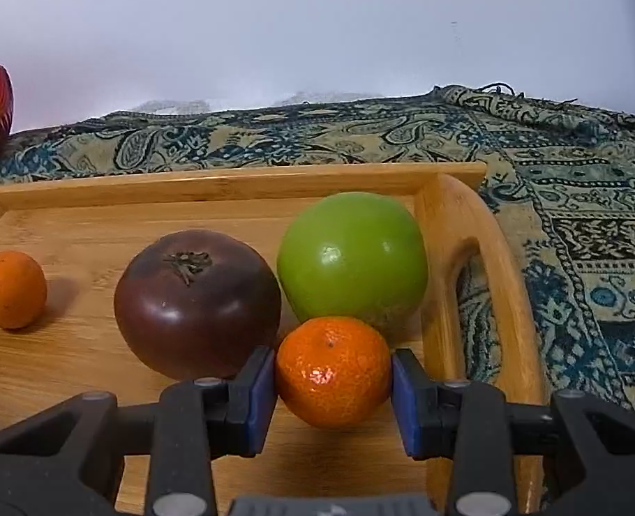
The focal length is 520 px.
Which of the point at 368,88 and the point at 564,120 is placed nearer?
the point at 564,120

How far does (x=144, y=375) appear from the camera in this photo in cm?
20.8

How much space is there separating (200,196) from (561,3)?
0.448 meters

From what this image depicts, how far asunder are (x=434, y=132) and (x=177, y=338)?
29.4 centimetres

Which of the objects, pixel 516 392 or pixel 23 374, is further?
pixel 23 374

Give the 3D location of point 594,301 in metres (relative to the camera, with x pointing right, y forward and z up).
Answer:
(0.132, 0.224, -0.022)

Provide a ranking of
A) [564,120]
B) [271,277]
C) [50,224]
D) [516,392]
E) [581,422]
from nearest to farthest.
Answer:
[581,422]
[516,392]
[271,277]
[50,224]
[564,120]

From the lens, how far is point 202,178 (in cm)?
31.2

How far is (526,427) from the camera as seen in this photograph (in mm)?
87

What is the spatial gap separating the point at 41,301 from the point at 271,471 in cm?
14.7

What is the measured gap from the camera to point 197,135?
1.396 ft

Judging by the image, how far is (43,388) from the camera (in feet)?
0.671

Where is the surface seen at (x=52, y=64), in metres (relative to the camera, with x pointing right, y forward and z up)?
(-0.348, 0.583, 0.247)

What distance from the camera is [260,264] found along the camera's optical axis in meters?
0.199

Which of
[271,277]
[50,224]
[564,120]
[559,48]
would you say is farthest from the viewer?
[559,48]

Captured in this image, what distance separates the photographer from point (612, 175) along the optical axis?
1.071 feet

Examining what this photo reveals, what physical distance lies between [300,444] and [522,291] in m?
0.096

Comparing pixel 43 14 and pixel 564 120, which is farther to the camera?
pixel 43 14

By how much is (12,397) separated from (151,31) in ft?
1.589

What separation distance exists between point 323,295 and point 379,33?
0.436 meters

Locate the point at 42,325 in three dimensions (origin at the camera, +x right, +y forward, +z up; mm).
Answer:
(-140, 238, -36)

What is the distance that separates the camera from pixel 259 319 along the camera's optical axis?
189mm

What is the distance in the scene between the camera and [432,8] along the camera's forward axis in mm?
505
